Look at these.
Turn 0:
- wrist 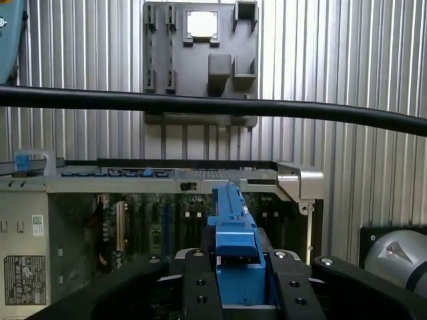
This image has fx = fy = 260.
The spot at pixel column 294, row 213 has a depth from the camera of 39.9 cm.
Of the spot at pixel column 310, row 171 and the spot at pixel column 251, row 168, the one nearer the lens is the spot at pixel column 310, row 171.
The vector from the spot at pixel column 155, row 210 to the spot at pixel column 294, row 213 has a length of 23.9 cm.
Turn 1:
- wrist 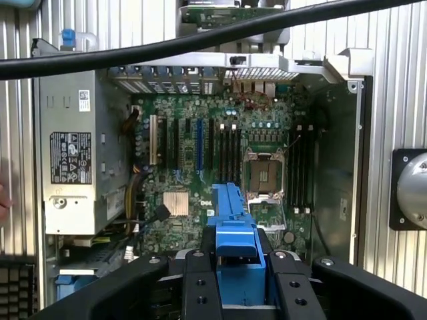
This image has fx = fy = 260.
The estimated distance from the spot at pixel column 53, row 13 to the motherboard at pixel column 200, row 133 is 34.1 cm.
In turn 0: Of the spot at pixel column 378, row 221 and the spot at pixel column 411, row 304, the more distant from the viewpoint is the spot at pixel column 378, row 221.
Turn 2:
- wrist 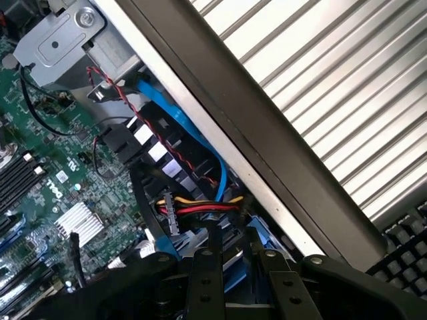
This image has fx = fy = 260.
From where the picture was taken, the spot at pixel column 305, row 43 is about 33.4 cm away.
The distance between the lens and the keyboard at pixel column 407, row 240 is 30.4 cm.
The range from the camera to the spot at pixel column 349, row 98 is 33.7 cm.
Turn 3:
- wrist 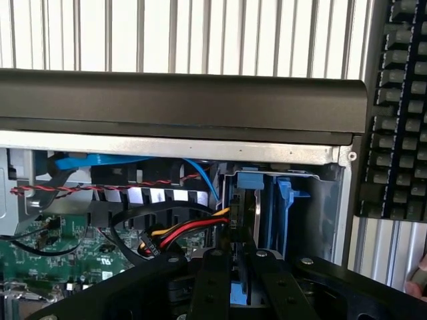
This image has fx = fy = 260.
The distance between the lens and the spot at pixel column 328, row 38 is 30.6 cm.
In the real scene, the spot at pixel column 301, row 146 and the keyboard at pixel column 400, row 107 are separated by 20.1 cm, point to point.
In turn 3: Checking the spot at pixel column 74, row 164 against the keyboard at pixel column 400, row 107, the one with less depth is the spot at pixel column 74, row 164.
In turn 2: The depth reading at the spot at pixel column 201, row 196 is 24.0 cm.
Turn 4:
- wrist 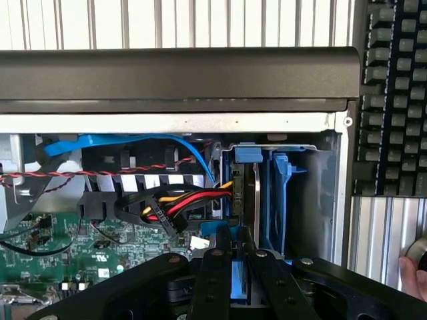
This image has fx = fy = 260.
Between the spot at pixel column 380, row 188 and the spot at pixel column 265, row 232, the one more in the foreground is the spot at pixel column 265, row 232.
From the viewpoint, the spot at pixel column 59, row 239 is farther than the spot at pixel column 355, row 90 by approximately 17.8 cm.
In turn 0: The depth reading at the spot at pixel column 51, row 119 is 47.2 cm.
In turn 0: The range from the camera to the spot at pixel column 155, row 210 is 47.3 cm.
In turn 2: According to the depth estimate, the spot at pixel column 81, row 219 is 31.9 cm from the camera.
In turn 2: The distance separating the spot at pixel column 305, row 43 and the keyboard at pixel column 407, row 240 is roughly 26.9 cm.
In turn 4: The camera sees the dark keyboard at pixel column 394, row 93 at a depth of 27.8 cm.
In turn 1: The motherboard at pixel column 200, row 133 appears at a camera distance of 46.3 cm.
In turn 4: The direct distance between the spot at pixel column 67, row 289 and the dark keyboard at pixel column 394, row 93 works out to 43.0 cm.
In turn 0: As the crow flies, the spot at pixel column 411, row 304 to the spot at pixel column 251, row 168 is 38.5 cm.
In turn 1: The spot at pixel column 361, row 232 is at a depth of 33.3 cm.
